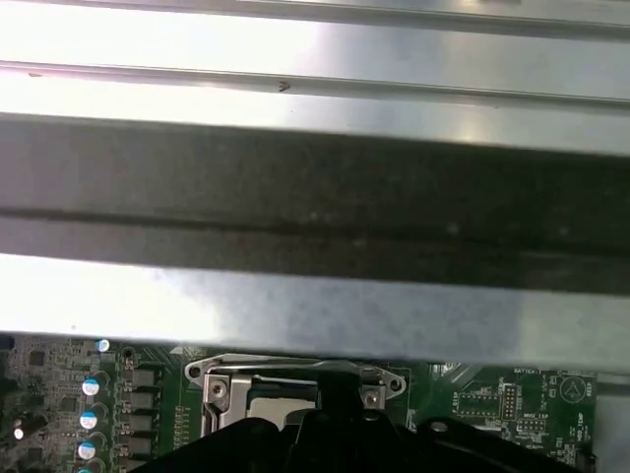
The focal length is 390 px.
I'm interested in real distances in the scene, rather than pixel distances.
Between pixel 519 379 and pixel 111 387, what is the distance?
192mm

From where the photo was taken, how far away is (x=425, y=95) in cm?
20.9

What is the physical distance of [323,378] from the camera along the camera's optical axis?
146mm

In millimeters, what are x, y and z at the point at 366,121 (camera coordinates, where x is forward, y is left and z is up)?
(210, -29, 64)

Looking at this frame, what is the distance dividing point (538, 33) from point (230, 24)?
16.6 centimetres

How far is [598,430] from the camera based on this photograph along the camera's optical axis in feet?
0.647

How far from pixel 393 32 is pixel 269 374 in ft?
0.611

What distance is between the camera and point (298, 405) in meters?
0.173

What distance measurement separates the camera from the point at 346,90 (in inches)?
8.25

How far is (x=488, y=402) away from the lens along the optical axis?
7.19 inches

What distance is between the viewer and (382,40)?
208 millimetres

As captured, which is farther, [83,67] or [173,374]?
[83,67]

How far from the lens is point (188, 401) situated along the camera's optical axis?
181mm

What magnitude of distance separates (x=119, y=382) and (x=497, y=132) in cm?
22.9

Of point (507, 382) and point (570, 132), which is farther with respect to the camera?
point (570, 132)

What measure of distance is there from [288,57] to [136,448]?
0.207 m

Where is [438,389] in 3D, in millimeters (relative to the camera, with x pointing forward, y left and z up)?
(182, -59, -70)

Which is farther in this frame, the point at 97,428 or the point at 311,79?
the point at 311,79

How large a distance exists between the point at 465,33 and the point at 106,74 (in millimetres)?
194

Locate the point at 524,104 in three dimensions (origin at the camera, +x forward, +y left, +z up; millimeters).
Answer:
(209, -114, 73)

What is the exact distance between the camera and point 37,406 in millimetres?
181
